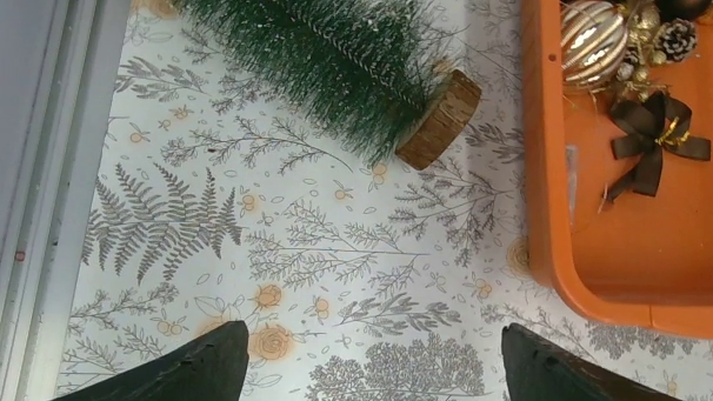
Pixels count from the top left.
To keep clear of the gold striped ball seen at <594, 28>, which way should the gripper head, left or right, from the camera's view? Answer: left
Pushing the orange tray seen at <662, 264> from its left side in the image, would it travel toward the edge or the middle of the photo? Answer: the edge
